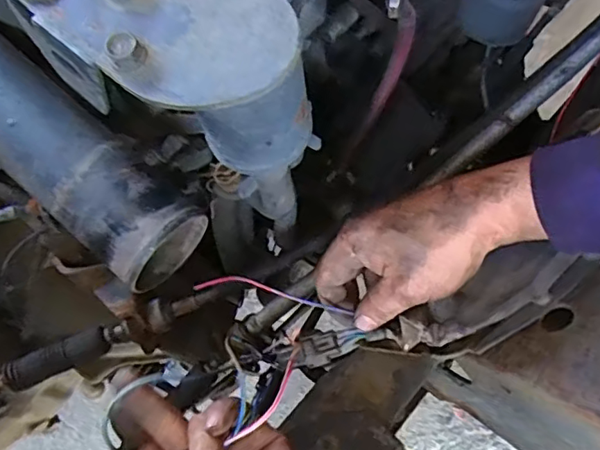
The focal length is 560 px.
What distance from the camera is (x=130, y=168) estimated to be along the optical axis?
1.089 feet

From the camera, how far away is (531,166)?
33.1 centimetres

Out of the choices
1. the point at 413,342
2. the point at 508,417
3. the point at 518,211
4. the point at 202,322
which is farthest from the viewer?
the point at 202,322

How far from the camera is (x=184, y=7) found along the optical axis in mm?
258

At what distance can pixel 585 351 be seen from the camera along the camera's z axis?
0.359 meters

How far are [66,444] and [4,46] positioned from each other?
0.878 meters

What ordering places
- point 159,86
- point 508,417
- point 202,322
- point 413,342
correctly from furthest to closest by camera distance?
point 202,322, point 508,417, point 413,342, point 159,86

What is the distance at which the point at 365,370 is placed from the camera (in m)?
0.456

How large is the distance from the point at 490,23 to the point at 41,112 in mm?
283

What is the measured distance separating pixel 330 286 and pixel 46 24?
236 millimetres

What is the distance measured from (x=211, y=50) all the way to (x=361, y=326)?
230mm

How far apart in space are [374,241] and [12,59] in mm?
256

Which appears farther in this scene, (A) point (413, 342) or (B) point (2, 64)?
(A) point (413, 342)

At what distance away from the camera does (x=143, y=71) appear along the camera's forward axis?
9.71 inches

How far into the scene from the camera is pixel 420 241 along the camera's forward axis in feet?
1.159

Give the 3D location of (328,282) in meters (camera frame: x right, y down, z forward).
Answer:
(0.020, 0.041, 0.392)

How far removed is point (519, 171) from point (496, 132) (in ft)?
0.614

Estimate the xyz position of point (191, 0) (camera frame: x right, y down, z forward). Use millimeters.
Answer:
(-50, -104, 258)

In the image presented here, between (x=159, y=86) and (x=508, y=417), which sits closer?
(x=159, y=86)

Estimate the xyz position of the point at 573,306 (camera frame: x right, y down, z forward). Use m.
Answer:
(0.192, 0.057, 0.390)

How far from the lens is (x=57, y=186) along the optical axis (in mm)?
326

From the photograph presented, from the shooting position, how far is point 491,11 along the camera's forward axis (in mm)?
343

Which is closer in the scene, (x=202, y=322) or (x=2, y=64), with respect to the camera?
(x=2, y=64)
